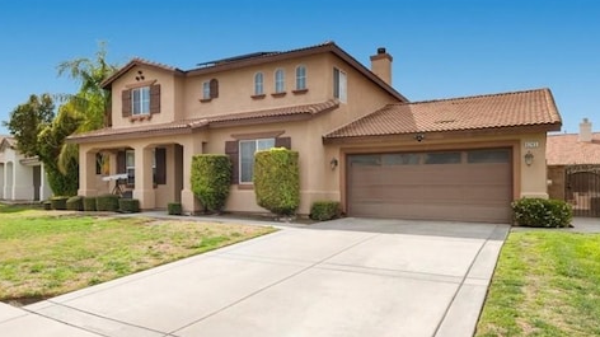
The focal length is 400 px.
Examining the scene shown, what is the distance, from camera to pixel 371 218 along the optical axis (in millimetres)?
14599

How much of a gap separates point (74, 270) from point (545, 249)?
29.6 ft

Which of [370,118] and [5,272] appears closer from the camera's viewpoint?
[5,272]

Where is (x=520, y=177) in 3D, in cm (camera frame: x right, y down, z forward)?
(692, 29, 1259)

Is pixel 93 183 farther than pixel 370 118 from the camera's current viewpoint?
Yes

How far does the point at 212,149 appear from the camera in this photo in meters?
16.5

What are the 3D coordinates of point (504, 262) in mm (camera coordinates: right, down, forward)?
(3567, 1650, 6938)

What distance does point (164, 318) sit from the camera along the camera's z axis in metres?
4.62

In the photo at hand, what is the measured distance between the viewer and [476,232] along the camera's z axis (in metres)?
10.7

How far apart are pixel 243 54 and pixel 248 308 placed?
15784 millimetres

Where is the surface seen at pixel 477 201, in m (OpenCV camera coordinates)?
(5.87, 1.11, 13.23)

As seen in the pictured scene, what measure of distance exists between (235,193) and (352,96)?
668cm

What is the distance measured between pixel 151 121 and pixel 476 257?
52.8 ft

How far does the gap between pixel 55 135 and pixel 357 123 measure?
18.3 metres

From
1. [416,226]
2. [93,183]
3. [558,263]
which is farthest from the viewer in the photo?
[93,183]

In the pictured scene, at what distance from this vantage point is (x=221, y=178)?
15.4m

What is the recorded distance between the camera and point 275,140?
49.4 feet

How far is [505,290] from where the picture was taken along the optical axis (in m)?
5.28

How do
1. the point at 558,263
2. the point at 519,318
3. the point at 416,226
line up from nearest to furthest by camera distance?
the point at 519,318 → the point at 558,263 → the point at 416,226

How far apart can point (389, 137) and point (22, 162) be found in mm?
29268

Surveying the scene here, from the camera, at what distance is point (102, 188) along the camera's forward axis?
21.1 m

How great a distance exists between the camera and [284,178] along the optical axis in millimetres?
13850
